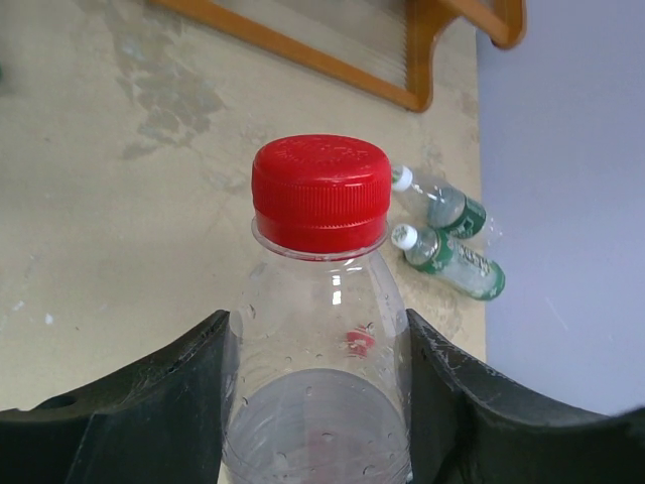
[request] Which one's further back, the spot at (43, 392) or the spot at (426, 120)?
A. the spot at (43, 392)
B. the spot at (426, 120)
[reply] B
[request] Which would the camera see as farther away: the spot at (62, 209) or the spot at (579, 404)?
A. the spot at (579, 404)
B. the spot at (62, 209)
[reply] A
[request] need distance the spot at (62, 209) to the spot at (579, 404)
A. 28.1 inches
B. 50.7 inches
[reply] A
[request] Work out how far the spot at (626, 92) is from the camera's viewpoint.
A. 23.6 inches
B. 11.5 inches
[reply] A
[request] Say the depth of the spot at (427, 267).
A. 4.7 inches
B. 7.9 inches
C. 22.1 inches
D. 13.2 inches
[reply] C
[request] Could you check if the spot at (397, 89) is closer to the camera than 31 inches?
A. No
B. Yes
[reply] B
